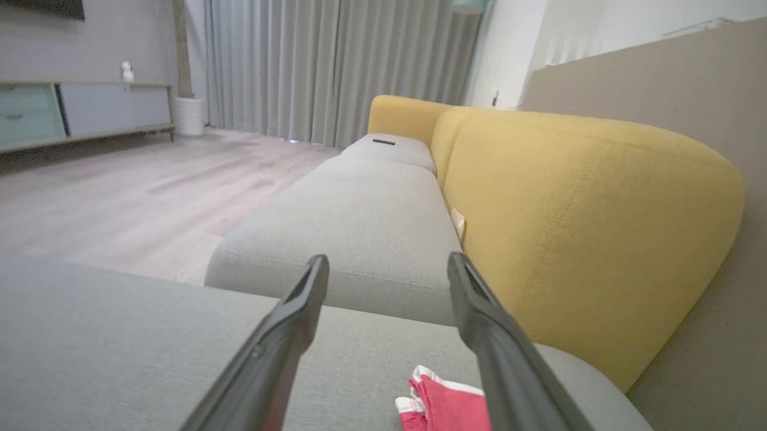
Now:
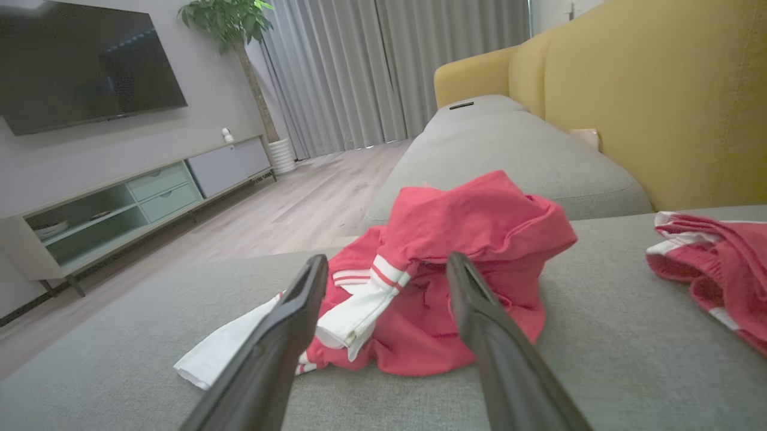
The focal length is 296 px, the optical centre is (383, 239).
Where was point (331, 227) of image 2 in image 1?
[210, 220]
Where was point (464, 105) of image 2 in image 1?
[386, 142]
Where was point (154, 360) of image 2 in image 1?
out of view
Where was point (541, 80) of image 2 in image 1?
[450, 149]
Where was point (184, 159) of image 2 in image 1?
[56, 82]
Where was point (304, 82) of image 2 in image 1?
[242, 49]
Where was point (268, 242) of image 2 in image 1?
[127, 216]
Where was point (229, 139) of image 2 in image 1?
[128, 76]
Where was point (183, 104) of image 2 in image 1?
[79, 17]
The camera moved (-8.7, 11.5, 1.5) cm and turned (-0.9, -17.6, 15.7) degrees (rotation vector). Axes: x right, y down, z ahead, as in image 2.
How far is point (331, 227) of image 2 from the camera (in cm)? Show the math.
In image 1: (210, 220)
Lens distortion: small
Without the rotation = (210, 220) rotated by (0.9, 17.6, -15.7) degrees = (316, 248)
Disparity in y = 248 − 227 = 21 px
Pixels from centre = 248 − 239 = 9 px
Depth = (focal length × move down − pixels from centre × move ahead) / disparity = (296 × 11.5 − 9 × 1.5) / 21 = (3404 − 13.5) / 21 = 3390.5 / 21 = 161.5 cm
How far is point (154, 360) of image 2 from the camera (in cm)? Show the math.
In image 1: out of view, so can't triangulate
Depth ≈ 29.8 cm
